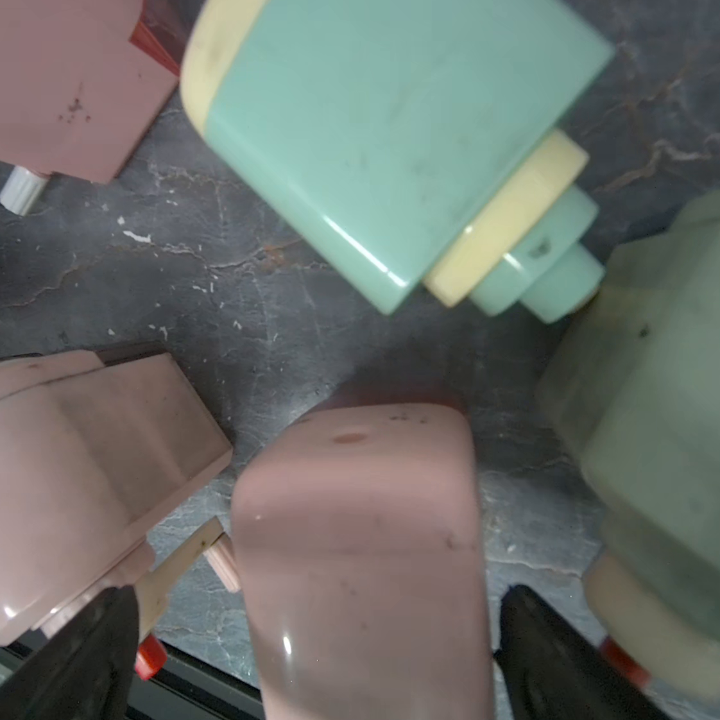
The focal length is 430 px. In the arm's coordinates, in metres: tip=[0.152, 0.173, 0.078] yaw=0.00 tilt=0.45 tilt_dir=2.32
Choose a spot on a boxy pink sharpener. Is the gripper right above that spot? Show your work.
Boxy pink sharpener: pixel (360, 547)
Spot straight below the gripper: (318, 608)
Offset right in the image: about 0.011 m
Offset up in the image: about 0.019 m
Image right, in the arm's axes = (cos(yaw), sin(yaw)) = (cos(0.00), sin(0.00)) = (1.000, 0.000)
Image up, in the arm's axes = (-sin(yaw), cos(yaw)) = (0.000, 1.000)
Move = offset right * image right + offset up * image up = 0.011 * (1.000, 0.000) + 0.019 * (0.000, 1.000) = (0.011, 0.019) m
Goal = tip + move = (0.152, 0.173) + (0.011, 0.019) = (0.163, 0.192) m
Distance to move = sqrt(0.011^2 + 0.019^2) = 0.022 m
Lined up (within 0.02 m)? 0.022 >= 0.02, so no
